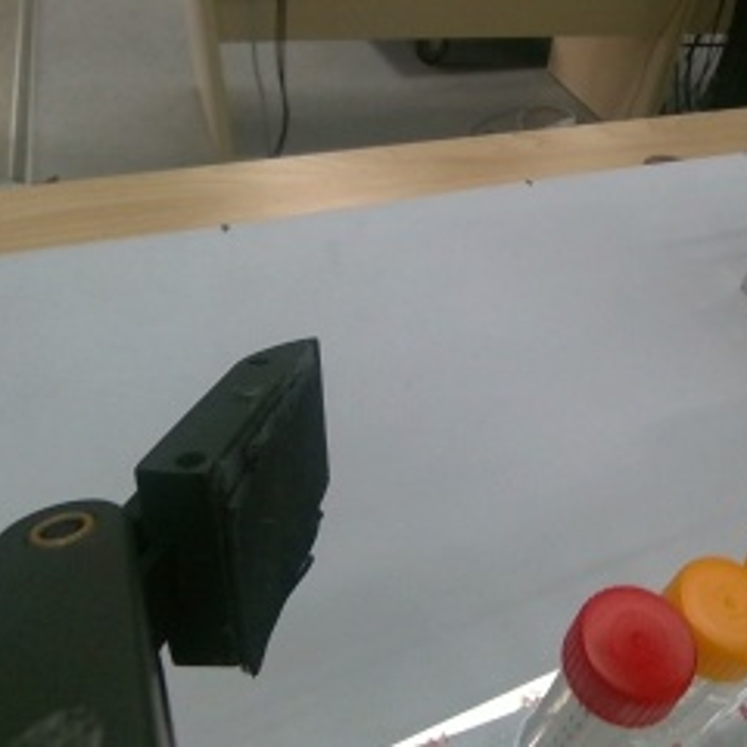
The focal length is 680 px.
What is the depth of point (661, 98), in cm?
189.3
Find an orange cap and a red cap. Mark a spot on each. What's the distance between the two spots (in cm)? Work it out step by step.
Orange cap: pixel (723, 602), depth ≈ 12.5 cm
Red cap: pixel (627, 645), depth ≈ 11.1 cm
Gap across the image ≈ 2.1 cm
Depth gap = 12.5 − 11.1 = 1.4 cm
Total distance = √(gap across the image² + depth gap²) = √(2.1² + 1.4²) = 2.5 cm
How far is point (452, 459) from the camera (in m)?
0.29
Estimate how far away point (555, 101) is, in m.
2.22
